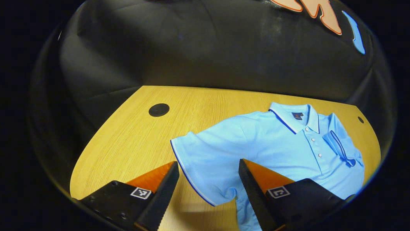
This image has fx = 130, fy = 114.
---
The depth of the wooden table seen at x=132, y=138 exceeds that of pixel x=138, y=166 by 48 mm.
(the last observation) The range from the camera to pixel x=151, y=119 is 273 mm.
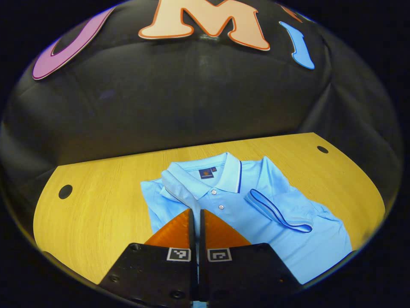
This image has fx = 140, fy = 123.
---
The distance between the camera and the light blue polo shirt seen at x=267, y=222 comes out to 176 mm.
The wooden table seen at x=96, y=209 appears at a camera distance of 176 mm.
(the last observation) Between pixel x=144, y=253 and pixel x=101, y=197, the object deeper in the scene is pixel x=101, y=197.
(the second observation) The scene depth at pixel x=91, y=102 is 207 mm.
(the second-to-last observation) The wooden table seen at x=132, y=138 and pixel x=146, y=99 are 158 mm apart.
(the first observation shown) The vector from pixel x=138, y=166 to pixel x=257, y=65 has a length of 390 mm.
